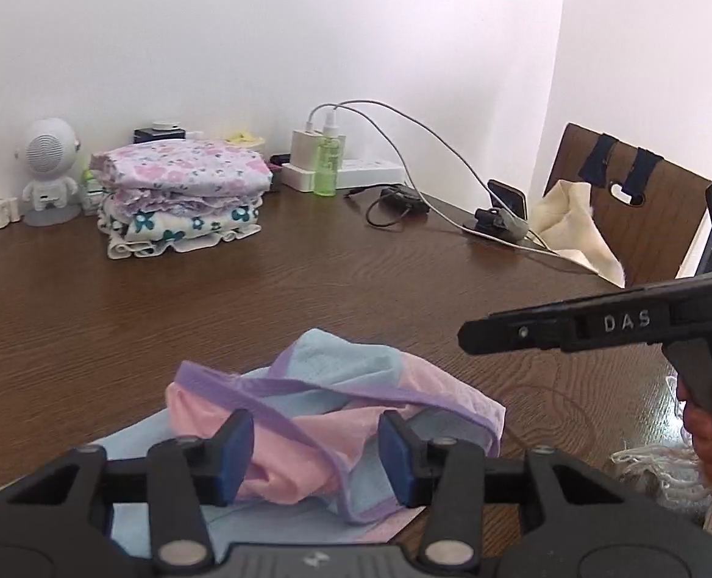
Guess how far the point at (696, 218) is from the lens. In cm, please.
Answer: Depth: 73cm.
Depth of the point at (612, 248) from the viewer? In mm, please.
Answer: That's 885mm.
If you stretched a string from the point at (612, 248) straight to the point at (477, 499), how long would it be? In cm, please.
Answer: About 99cm apart.
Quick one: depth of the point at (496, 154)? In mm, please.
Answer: 1152mm.
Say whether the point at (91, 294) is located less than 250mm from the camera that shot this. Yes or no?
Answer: No
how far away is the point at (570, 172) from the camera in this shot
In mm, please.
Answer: Approximately 948mm.
